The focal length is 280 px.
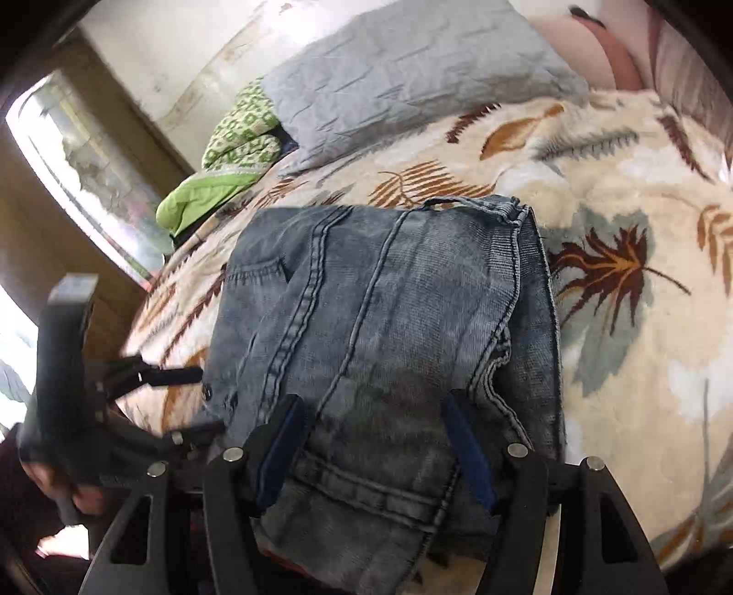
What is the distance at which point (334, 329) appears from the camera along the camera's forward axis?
134 mm

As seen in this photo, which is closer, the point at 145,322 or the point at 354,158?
the point at 354,158

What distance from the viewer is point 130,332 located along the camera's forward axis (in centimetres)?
55.5

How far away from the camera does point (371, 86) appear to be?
0.38 metres

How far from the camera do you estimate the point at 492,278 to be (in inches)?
4.64

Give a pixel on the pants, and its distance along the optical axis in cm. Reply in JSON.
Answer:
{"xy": [390, 298], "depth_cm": 12.8}

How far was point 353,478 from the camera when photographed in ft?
0.30

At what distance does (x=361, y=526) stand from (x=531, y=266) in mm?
136

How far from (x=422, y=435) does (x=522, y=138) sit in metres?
0.35

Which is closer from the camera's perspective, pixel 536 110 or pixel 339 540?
pixel 339 540

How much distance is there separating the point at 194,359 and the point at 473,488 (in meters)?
0.31

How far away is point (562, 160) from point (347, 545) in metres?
0.31

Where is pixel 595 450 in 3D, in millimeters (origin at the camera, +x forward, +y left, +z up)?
(83, -96, -55)

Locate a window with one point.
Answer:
(78,174)

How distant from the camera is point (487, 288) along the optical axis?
117mm

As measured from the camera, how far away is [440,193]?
255 millimetres

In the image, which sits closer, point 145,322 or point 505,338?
point 505,338

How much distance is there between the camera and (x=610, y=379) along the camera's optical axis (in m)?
0.10

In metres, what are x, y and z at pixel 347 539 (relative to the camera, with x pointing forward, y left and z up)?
(0.075, 0.008, -0.074)
